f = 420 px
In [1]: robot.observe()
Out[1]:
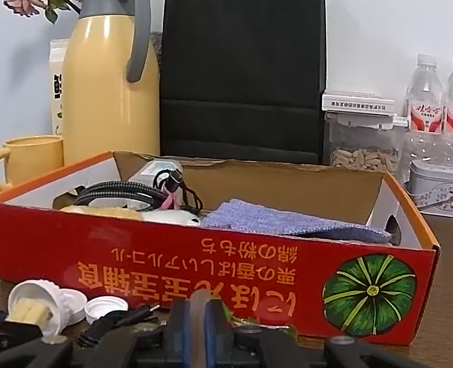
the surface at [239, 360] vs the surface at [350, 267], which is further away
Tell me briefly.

The surface at [350, 267] is farther.

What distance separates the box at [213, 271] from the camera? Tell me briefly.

That's 10.3 inches.

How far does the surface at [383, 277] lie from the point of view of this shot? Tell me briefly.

The camera is 9.4 inches from the surface at [383, 277].

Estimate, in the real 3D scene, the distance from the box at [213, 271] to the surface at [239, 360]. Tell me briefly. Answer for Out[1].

approx 6.9 inches

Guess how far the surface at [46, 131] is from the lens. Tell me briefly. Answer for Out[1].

34.5 inches from the camera.

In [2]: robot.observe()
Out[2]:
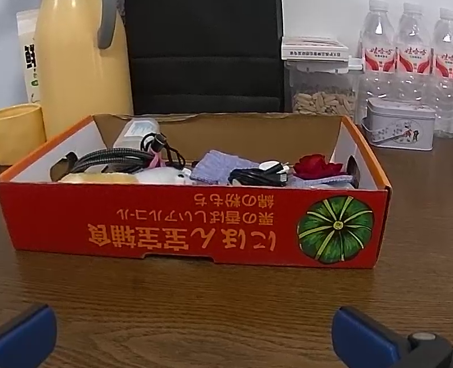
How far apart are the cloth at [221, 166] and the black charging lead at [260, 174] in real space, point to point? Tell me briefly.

approx 1.8 inches

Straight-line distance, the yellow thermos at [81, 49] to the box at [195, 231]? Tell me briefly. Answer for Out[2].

I'd say 13.7 inches.

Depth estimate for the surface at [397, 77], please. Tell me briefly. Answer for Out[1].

25.4 inches, roughly.

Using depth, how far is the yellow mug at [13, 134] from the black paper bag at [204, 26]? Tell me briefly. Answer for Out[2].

13.2 inches or so.

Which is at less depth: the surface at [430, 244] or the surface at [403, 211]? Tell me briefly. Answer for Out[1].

I'd say the surface at [430, 244].

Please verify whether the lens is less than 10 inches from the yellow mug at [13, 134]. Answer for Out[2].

nope

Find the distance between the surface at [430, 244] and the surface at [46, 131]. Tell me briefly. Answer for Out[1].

My estimate is 33.0 inches.

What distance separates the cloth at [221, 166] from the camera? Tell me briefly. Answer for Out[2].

Roughly 15.5 inches.

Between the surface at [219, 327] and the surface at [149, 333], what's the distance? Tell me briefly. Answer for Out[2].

Looks like 1.9 inches.

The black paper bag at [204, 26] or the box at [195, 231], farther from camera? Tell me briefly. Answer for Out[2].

The black paper bag, it's more distant.

